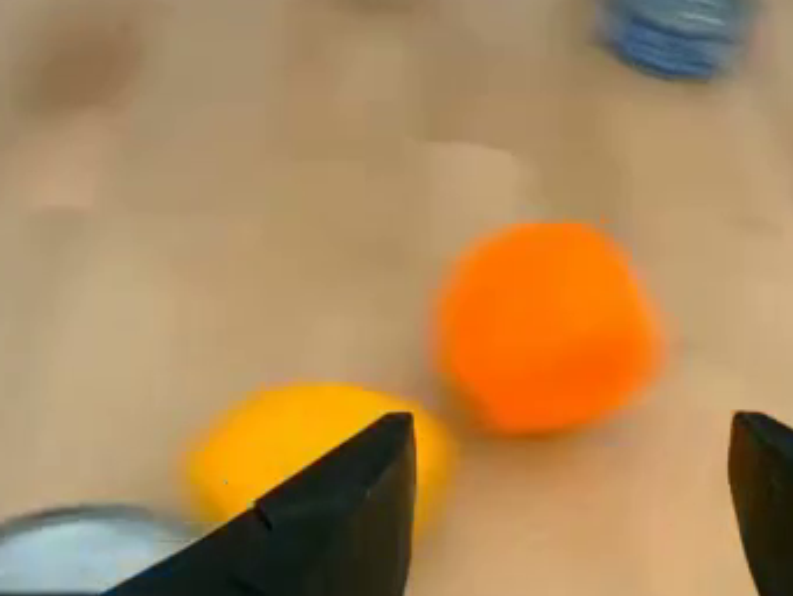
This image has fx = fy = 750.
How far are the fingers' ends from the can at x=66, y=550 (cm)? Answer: 16.4 cm
